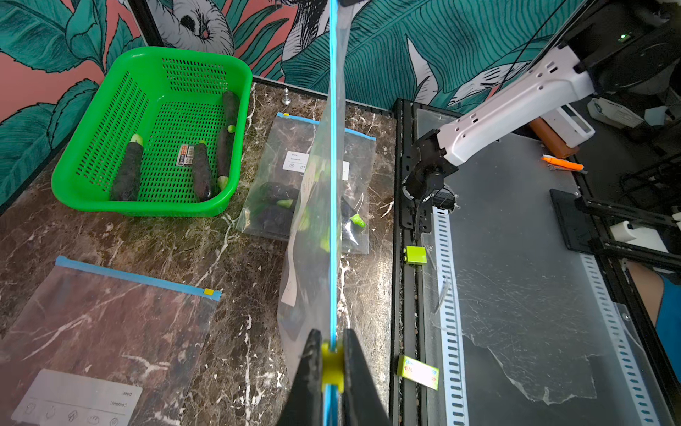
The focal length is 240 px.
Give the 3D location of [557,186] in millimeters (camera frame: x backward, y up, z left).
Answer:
(-668, 53, -626)

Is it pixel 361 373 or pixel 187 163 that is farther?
pixel 187 163

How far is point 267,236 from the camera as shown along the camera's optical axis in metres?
0.456

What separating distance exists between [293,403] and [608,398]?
686 mm

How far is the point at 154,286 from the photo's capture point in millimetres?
399

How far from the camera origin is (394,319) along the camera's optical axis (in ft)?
1.435

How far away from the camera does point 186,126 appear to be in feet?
1.813

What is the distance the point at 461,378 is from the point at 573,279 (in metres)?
0.365

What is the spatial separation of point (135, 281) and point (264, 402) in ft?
0.911

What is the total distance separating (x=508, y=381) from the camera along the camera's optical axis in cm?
41.7

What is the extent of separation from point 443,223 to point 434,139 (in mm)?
204

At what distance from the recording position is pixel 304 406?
2.39 inches

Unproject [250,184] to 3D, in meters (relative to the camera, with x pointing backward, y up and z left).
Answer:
(-0.517, 0.044, 0.180)

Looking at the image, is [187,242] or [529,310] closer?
[187,242]

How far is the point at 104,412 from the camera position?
32.2 centimetres

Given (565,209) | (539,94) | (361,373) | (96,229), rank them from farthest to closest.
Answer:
(565,209)
(96,229)
(539,94)
(361,373)

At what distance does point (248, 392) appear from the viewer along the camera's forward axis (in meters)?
0.356
